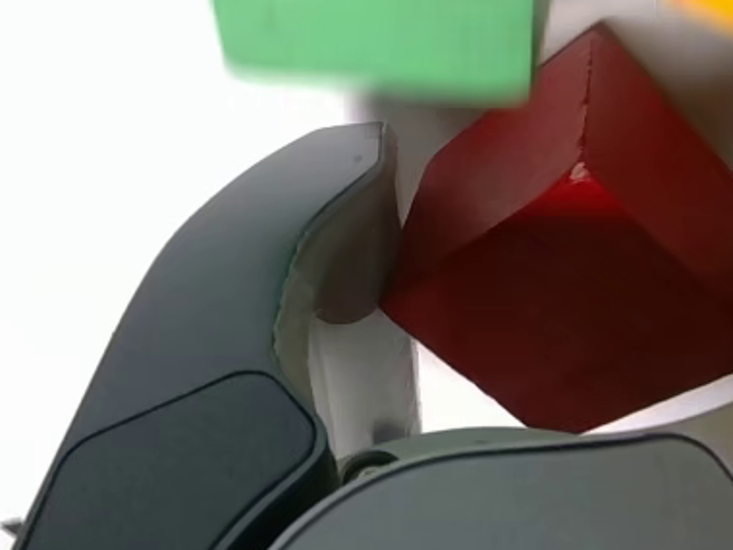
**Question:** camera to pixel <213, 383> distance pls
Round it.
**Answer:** The distance between the lens and pixel <213, 383> is 3 inches.

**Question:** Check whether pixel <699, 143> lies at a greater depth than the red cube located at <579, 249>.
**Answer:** Yes.

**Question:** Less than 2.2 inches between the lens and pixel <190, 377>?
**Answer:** No.

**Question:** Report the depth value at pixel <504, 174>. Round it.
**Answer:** Along the camera's viewing axis, pixel <504, 174> is 4 inches out.

